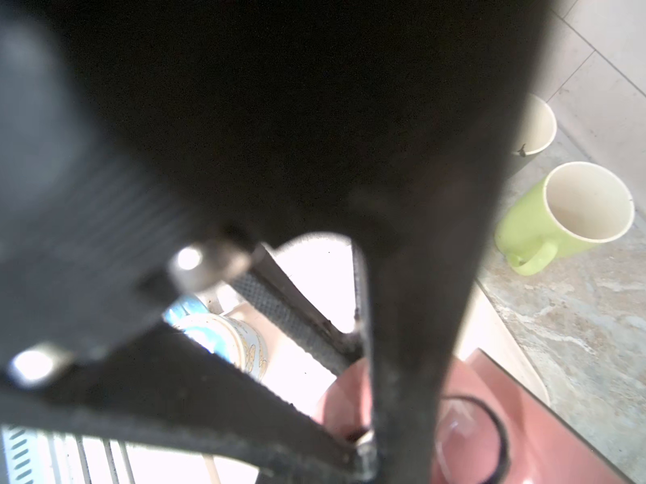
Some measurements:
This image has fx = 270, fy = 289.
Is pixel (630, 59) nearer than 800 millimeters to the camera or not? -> yes
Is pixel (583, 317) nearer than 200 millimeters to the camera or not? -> no
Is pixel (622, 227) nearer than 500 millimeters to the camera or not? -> yes
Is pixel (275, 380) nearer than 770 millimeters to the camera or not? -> yes
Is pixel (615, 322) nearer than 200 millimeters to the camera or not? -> no
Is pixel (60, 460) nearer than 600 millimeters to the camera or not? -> yes
